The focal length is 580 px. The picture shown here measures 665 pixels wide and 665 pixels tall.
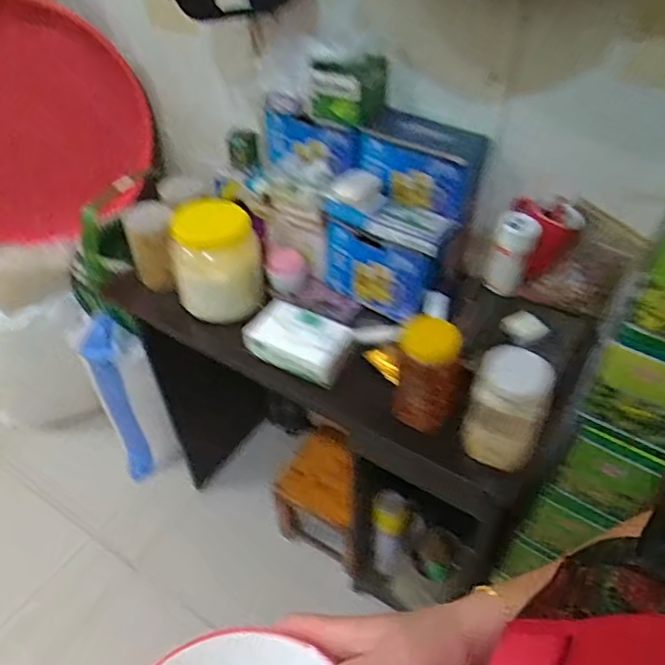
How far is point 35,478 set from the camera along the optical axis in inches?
61.06

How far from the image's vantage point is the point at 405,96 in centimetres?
90.6

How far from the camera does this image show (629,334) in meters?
0.70

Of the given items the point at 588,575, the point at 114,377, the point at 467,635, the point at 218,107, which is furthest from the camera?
the point at 114,377

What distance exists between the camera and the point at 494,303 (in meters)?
0.91

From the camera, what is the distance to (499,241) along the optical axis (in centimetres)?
84.7

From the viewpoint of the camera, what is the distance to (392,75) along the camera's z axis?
87.9 centimetres

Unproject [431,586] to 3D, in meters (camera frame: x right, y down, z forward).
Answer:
(0.196, 0.501, 1.133)

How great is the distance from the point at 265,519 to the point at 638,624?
1.36 metres

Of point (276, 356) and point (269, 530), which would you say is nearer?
point (276, 356)

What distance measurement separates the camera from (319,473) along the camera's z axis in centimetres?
129.1

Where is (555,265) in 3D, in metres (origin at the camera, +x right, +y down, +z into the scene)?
(0.335, -0.101, 0.864)

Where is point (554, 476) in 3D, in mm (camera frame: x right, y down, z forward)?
(350, 226, 906)

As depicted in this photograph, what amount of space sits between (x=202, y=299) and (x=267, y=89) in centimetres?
35.8

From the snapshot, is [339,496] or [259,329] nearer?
[259,329]

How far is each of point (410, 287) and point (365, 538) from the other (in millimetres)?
625

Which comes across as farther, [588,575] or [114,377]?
[114,377]

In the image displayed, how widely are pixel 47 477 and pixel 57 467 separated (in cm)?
3.5

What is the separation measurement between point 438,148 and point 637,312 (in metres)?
0.37

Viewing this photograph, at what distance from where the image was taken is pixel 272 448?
1534 mm

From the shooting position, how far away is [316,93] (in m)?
0.89

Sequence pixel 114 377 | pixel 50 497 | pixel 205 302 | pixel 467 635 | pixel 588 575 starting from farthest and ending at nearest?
1. pixel 50 497
2. pixel 114 377
3. pixel 205 302
4. pixel 467 635
5. pixel 588 575

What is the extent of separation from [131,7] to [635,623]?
1247 mm
